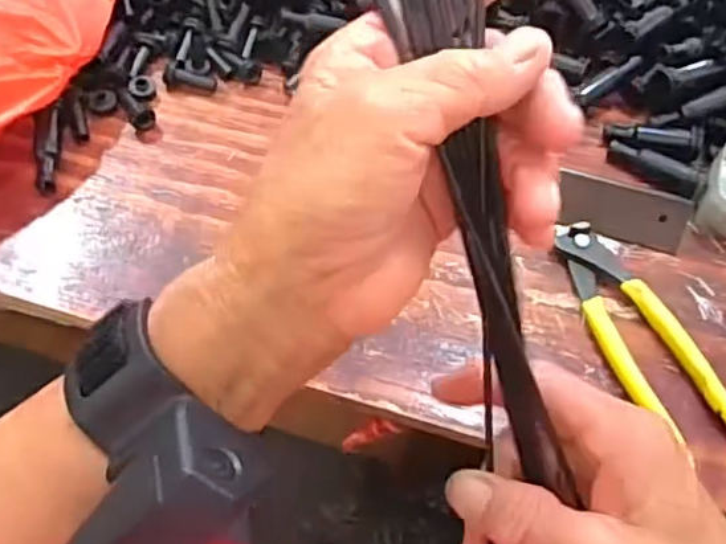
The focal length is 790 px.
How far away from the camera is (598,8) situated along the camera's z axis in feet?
1.957

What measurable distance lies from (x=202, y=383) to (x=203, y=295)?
28 mm

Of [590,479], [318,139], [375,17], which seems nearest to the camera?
[318,139]

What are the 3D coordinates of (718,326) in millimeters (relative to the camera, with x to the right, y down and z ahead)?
(223, 34, 501)

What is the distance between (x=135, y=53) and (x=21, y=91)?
0.339ft

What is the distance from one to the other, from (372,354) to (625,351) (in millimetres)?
150

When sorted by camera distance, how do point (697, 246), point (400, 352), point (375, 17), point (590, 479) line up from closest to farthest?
point (375, 17)
point (590, 479)
point (400, 352)
point (697, 246)

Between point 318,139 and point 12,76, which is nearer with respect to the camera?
point 318,139

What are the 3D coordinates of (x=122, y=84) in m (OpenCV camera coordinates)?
(-0.173, -0.135, 0.563)

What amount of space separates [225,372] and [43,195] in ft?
1.098

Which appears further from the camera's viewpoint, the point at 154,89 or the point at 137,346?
the point at 154,89

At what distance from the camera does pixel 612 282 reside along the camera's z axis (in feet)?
1.656

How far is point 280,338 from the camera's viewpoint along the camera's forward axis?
238mm

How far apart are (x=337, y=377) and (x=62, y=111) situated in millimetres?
269

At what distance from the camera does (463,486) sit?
0.293 m

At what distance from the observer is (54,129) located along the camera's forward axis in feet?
1.759

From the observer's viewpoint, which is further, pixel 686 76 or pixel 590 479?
pixel 686 76

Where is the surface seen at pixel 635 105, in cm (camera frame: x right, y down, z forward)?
(20.0, -12.3, 58.2)

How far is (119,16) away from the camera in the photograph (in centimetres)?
58.2

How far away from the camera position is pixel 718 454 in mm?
454

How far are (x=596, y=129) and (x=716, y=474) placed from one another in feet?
0.829

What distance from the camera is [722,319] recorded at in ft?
1.647

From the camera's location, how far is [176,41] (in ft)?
1.923
